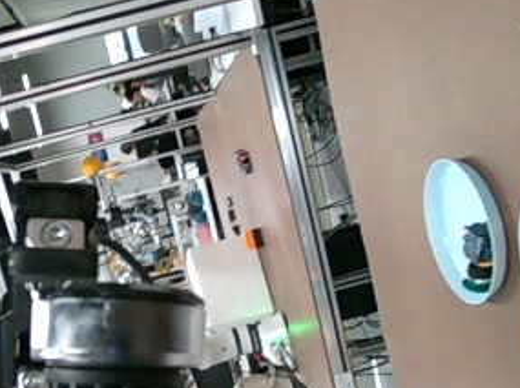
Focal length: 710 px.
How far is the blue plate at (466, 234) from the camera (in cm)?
85.1
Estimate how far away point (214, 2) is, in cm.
131.4
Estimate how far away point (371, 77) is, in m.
1.110
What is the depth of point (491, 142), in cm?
77.4
